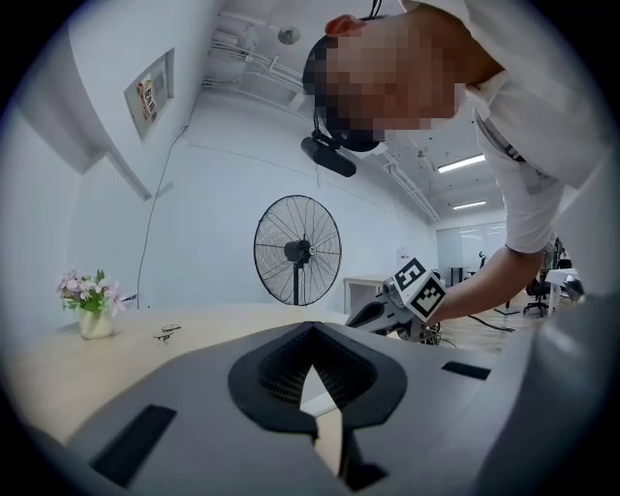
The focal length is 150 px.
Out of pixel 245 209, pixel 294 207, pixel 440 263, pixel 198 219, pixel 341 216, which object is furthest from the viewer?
pixel 440 263

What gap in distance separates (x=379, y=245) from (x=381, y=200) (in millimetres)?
1096

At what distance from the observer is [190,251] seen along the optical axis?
3.655 feet

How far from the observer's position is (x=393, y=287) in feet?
0.814

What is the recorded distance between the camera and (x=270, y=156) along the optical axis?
5.371 ft

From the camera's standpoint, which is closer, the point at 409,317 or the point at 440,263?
the point at 409,317

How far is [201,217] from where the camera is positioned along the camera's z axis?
3.898ft

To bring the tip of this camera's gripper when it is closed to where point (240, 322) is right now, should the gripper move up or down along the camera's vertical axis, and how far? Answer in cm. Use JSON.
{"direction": "down", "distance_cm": 21.8}

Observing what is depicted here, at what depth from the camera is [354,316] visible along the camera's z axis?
11.68 inches

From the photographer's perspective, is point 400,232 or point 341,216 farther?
point 400,232

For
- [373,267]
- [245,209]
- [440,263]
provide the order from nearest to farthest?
1. [245,209]
2. [373,267]
3. [440,263]

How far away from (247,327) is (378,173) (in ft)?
12.741

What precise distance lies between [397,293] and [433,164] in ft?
16.929

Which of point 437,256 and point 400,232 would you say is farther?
point 437,256

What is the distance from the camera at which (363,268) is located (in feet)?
8.093

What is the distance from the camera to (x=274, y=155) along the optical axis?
1.667 meters

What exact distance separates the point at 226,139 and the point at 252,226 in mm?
1100

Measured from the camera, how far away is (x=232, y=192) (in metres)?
1.374

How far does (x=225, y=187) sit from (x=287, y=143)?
1.104m

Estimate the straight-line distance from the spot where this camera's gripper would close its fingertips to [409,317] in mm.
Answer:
187

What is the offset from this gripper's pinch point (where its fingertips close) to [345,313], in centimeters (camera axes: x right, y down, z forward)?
(52.0, 93.7, 200.6)

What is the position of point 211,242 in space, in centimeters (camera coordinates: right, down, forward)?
(-94.6, -6.3, 123.7)

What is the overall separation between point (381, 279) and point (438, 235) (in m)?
6.039

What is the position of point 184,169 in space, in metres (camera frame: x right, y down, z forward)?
(-1.268, -0.806, 1.083)

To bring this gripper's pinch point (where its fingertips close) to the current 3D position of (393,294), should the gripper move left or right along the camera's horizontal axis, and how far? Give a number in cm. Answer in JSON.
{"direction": "right", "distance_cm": 14.6}

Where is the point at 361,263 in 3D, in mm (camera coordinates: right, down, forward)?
(879, 256, 2449)

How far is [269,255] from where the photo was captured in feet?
2.992
